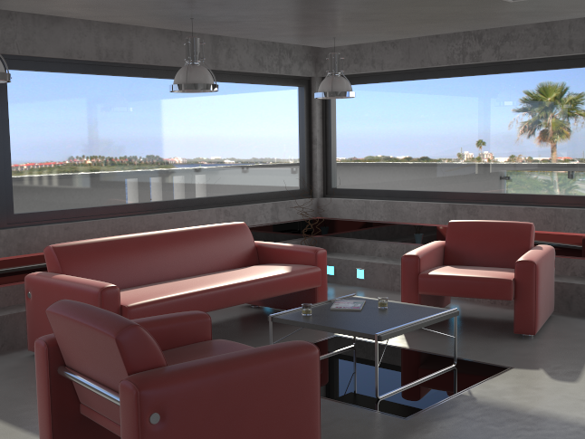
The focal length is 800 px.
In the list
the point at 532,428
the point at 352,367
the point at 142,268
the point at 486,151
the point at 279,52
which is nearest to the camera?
the point at 532,428

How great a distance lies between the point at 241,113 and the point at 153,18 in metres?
2.99

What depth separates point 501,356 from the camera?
6.20 m

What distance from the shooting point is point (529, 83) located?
8.31 m

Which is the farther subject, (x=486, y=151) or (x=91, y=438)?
(x=486, y=151)

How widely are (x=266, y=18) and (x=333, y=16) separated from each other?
0.53 meters

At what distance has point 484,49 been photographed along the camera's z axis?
8.40 metres

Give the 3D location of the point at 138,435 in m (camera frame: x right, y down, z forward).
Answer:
(-0.66, 0.92, 3.39)

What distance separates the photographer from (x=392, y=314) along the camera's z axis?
5779 millimetres

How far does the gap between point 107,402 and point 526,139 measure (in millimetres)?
5831

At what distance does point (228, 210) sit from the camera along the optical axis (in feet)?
29.1

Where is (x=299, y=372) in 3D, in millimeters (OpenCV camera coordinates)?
(33, 745, 3904)

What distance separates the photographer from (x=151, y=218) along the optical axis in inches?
317

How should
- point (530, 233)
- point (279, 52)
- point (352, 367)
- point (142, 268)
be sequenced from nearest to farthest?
1. point (352, 367)
2. point (142, 268)
3. point (530, 233)
4. point (279, 52)

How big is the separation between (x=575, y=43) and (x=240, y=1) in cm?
380

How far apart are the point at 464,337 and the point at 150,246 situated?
9.21ft

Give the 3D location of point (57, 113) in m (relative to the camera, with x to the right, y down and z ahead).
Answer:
(-2.16, -0.97, 7.35)

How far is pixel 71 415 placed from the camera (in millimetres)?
4235

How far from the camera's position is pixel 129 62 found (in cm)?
775

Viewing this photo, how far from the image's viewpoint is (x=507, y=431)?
4.61 meters

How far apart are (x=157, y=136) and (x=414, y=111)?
2.98 meters

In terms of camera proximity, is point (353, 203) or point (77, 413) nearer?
point (77, 413)

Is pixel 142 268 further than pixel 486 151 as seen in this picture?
No
